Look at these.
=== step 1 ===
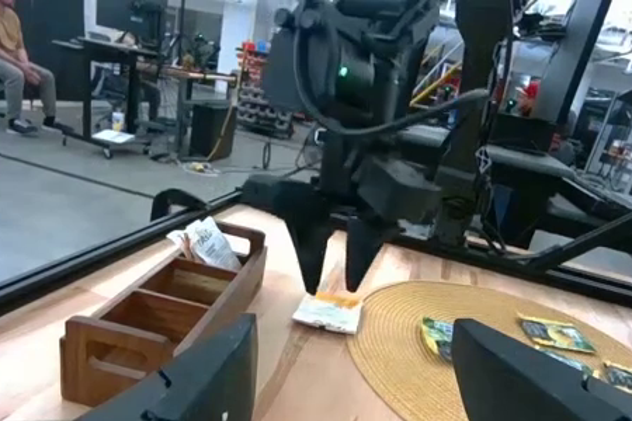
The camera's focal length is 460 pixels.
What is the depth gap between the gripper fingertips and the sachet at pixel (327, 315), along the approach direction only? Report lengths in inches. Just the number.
14.7

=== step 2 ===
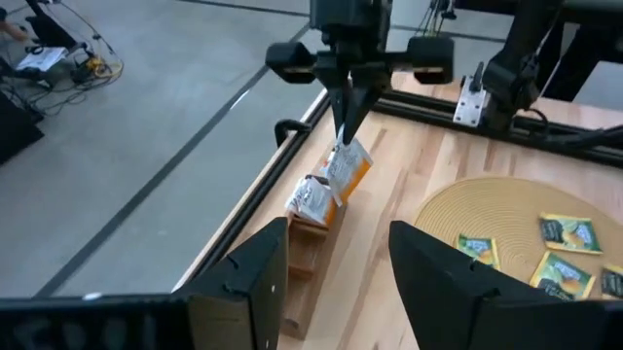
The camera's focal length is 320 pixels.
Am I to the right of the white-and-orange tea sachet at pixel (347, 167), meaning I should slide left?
No

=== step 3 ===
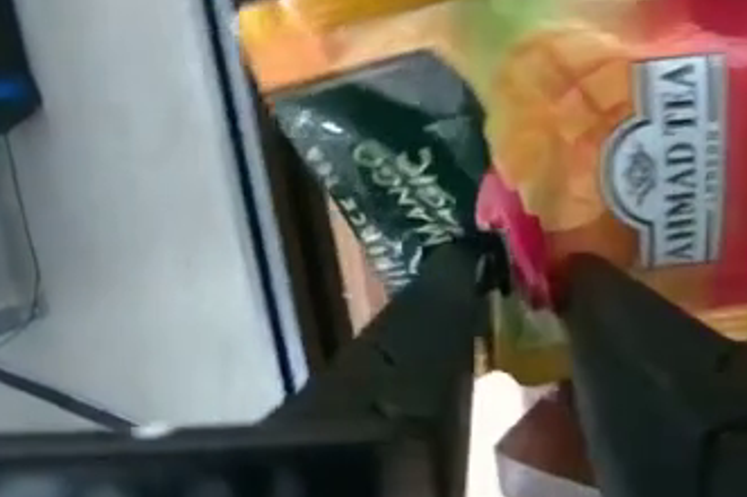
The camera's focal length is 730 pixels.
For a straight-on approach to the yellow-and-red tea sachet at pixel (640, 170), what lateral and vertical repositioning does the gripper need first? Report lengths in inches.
right by 0.7, then up by 0.6

